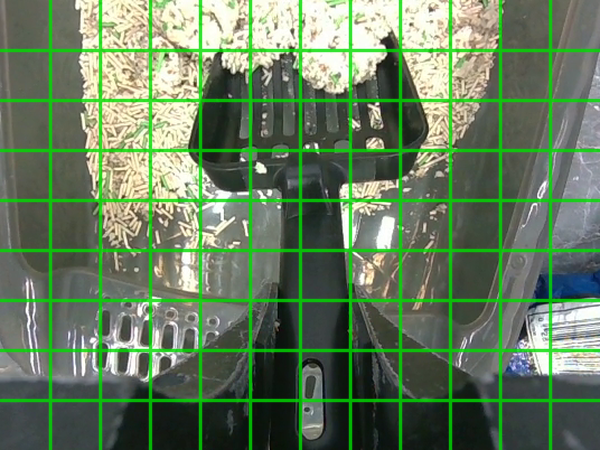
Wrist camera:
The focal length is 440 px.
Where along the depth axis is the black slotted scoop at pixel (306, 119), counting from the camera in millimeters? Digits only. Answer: 216
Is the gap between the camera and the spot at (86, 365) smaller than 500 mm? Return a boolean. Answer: True
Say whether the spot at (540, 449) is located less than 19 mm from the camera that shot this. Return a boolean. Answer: False
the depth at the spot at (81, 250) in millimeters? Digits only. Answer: 257
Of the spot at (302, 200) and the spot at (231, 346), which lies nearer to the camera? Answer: spot at (231, 346)
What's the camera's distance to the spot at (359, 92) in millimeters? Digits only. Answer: 223
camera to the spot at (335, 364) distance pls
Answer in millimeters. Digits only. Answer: 117
